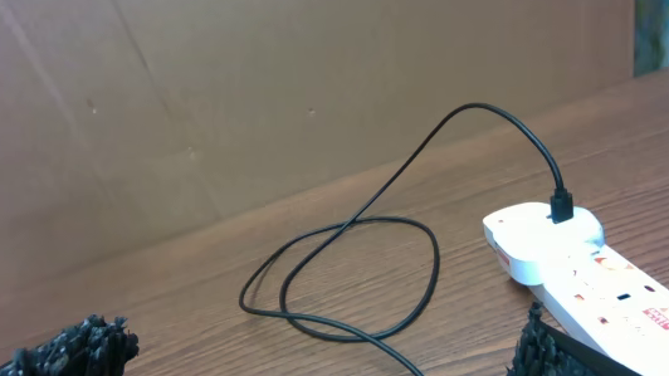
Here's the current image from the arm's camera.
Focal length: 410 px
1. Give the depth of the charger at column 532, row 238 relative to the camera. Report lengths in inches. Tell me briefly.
The charger at column 532, row 238 appears at a camera distance of 11.8 in.
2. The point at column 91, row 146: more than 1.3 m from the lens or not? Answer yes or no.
no
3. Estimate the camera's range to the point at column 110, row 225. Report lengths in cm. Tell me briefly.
The estimated depth of the point at column 110, row 225 from the camera is 64.2 cm.
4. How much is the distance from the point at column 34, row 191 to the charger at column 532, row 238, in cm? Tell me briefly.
The point at column 34, row 191 and the charger at column 532, row 238 are 68.1 cm apart.
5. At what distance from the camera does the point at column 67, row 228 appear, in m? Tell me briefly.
The point at column 67, row 228 is at a depth of 0.637 m.
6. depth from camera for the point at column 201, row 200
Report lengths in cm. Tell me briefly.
The range from the camera to the point at column 201, row 200 is 63.8 cm.
